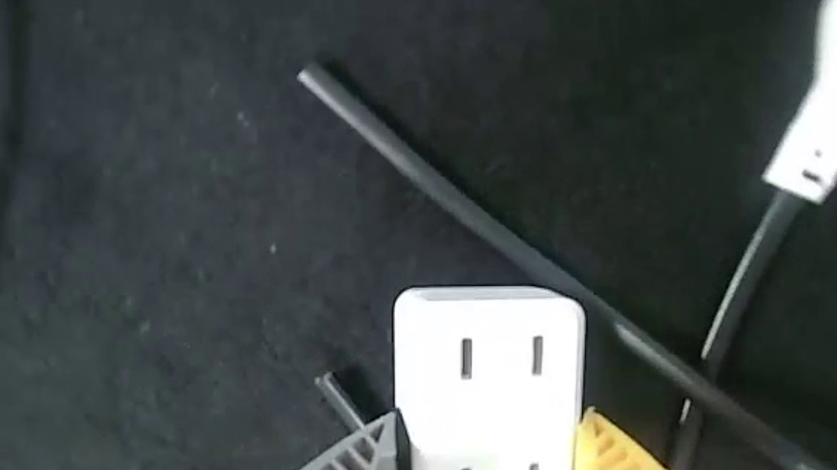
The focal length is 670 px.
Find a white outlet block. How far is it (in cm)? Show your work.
Location: (490, 358)
Endpoints: (411, 443), (573, 443)
Size in the image = 573 - 411 = 162 px
Physical size ~ 2.7 cm
Depth = focal length * physical size / size in the image = 670 * 2.7 / 162 = 11.2 cm
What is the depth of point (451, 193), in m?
0.122
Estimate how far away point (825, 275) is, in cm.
11.4
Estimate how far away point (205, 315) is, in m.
0.138
